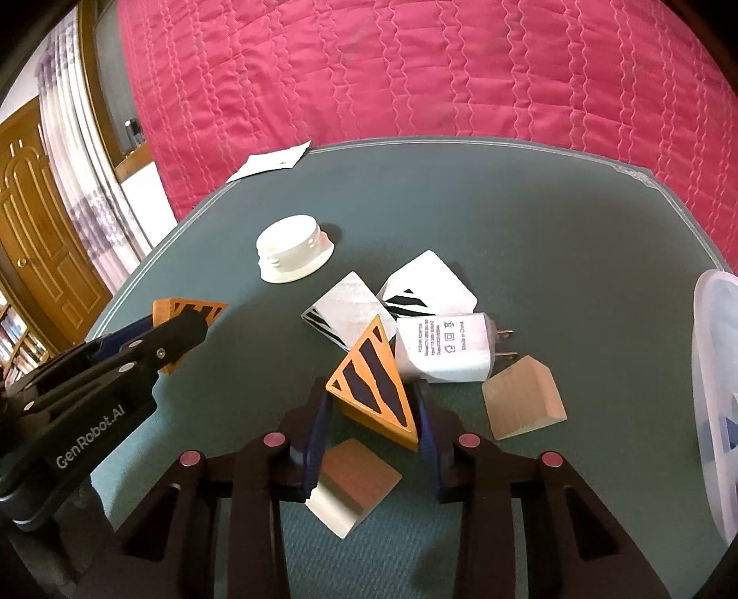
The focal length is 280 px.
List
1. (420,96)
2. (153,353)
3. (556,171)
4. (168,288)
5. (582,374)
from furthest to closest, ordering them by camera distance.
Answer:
(420,96), (556,171), (168,288), (582,374), (153,353)

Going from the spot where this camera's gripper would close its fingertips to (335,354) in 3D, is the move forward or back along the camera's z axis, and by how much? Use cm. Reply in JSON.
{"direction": "forward", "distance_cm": 2.4}

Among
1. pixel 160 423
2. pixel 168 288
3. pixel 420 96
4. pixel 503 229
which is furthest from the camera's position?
pixel 420 96

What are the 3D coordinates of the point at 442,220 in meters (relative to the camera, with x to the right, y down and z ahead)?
(0.059, -0.075, 0.221)

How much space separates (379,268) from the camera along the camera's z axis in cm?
19.4

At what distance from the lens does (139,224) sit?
1.286m

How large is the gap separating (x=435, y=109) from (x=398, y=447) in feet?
1.531

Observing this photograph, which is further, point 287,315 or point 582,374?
point 287,315

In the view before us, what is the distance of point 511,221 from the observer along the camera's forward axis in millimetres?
207

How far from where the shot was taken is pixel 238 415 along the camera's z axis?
0.447 feet

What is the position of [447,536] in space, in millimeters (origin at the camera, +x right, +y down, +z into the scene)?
(31, 89, 84)

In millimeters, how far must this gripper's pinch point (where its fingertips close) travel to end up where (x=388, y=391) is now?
25

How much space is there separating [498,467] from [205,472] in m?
0.081

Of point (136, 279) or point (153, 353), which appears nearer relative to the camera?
point (153, 353)

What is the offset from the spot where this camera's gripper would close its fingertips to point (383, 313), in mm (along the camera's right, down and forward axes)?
(6, -36, 23)

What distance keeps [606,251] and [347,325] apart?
0.694 ft

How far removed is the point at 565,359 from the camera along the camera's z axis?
0.123 meters

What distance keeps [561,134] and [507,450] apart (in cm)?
47.4

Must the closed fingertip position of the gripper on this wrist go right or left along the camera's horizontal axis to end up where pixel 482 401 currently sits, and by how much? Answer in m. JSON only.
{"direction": "right", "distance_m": 0.051}

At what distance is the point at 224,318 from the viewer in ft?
0.623

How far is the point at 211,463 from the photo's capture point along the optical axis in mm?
67

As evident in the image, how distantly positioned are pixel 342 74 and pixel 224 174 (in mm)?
366

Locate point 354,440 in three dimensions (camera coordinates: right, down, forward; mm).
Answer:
(-7, 57, 119)

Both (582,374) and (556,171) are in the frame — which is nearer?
(582,374)

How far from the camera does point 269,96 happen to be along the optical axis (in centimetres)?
40.2

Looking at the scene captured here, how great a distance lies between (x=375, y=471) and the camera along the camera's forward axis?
0.106m

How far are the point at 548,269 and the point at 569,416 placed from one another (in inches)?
4.11
